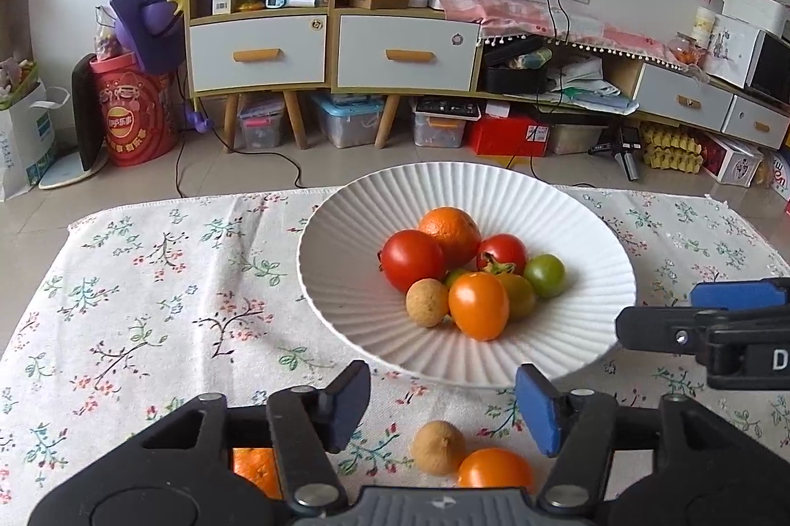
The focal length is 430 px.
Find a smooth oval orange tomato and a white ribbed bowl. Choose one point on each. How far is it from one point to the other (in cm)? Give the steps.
Smooth oval orange tomato: at (479, 301), depth ≈ 22.0 cm
White ribbed bowl: at (568, 332), depth ≈ 23.2 cm
Offset in the image plane ≈ 5.5 cm
Depth offset = 23.2 − 22.0 = 1.2 cm
Total distance = √(offset in the image plane² + depth offset²) = √(5.5² + 1.2²) = 5.6 cm
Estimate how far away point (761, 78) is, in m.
1.142
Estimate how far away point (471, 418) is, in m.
0.216
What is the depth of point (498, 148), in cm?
122.6
